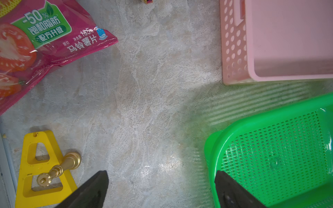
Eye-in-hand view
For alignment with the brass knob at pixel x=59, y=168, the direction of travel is left.
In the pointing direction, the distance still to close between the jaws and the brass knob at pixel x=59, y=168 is 2in.
